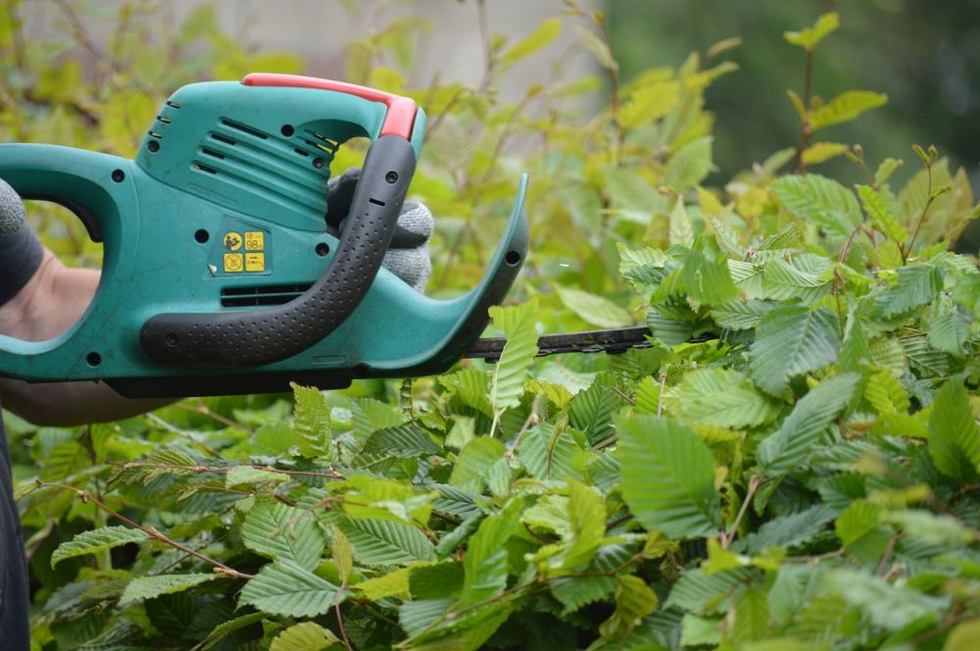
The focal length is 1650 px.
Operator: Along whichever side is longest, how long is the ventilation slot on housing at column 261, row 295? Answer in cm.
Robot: 6 cm
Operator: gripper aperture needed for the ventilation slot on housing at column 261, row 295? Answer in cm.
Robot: 1 cm
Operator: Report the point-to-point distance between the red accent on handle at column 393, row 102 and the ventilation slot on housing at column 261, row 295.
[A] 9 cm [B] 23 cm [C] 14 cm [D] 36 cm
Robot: C
